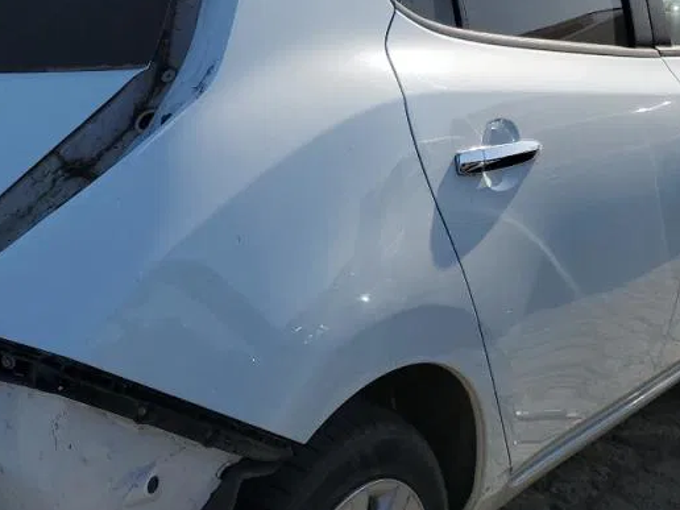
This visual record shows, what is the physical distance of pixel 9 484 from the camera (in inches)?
75.1

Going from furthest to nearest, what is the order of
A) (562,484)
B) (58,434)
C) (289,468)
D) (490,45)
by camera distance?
(562,484), (490,45), (289,468), (58,434)

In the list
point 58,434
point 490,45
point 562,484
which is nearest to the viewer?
point 58,434

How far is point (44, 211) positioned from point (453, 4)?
41.8 inches

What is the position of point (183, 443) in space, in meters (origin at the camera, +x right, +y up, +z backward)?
(-0.23, -0.28, -2.02)

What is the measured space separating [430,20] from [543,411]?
880mm

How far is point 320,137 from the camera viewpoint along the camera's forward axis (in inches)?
87.4

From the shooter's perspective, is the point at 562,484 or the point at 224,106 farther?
the point at 562,484

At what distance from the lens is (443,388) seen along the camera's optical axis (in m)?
2.65

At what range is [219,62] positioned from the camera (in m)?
2.13

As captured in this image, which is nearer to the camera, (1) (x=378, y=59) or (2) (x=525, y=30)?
(1) (x=378, y=59)

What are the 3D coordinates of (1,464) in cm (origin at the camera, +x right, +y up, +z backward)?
(-48, -30, -190)

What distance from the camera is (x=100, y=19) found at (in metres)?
2.13

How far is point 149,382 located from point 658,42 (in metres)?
1.85

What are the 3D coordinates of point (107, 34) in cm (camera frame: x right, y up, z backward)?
(-37, 35, -212)

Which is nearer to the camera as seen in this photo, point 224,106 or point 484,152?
point 224,106

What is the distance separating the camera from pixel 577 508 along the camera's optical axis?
383 cm

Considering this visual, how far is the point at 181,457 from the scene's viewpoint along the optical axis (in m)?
2.02

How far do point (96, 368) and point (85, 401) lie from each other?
49 millimetres

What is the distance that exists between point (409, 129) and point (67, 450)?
2.83ft

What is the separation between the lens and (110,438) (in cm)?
193

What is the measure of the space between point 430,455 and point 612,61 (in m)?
1.05

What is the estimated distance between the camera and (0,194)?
6.42 feet
